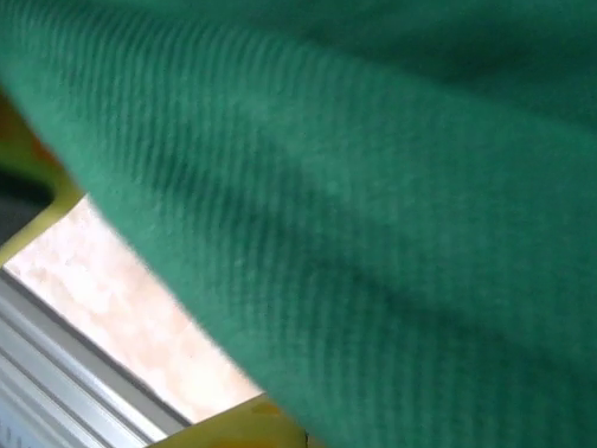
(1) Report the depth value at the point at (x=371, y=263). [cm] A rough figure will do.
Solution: Approximately 6 cm.
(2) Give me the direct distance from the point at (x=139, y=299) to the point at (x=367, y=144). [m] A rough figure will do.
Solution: Approximately 0.16 m.
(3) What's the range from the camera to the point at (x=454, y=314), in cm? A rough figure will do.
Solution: Approximately 6 cm.
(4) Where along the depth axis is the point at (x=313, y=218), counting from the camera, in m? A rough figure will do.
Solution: Approximately 0.07 m.
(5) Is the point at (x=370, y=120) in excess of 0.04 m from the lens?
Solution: Yes.
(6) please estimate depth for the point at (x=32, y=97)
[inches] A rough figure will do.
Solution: Approximately 3 in.
